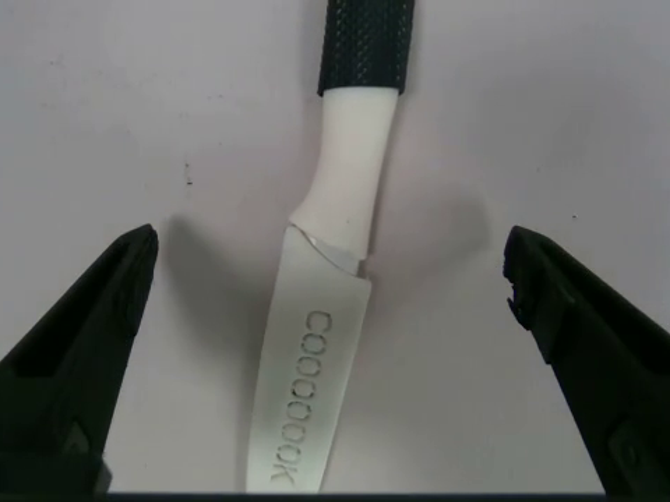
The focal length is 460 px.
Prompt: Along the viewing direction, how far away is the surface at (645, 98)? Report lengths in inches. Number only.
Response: 4.9

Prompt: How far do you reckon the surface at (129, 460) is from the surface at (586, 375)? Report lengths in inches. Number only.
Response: 4.9

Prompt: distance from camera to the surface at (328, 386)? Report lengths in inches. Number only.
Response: 5.0

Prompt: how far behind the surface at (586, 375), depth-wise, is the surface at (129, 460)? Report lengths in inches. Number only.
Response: 1.7

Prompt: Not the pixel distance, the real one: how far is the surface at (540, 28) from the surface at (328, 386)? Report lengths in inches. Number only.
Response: 4.3

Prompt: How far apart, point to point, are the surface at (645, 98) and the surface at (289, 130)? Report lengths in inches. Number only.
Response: 3.7

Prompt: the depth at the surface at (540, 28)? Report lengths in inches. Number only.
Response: 4.7

